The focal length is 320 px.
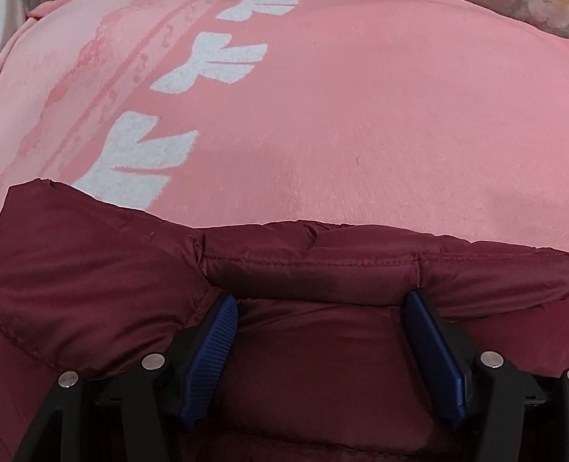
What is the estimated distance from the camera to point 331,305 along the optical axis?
0.377 ft

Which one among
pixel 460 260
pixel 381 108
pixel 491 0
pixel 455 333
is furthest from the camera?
pixel 491 0

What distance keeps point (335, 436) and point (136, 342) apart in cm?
6.9

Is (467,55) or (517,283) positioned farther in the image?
(467,55)

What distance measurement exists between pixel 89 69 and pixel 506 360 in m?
0.381

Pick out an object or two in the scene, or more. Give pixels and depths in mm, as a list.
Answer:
- pink blanket [372, 106]: 209 mm

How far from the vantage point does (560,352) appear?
0.227ft

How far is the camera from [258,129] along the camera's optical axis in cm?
20.3

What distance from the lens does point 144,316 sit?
0.326 feet

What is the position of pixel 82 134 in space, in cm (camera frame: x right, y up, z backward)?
(-17.3, 7.7, -21.9)

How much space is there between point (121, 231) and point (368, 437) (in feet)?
0.375

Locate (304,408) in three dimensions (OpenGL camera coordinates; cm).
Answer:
(0.5, -5.2, -8.3)

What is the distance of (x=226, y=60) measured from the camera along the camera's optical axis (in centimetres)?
26.4

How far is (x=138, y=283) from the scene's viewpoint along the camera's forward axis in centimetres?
10.4

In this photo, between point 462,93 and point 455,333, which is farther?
point 462,93

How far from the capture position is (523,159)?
169 millimetres

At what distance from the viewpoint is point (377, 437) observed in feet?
0.234

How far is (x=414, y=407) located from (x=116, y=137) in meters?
0.244
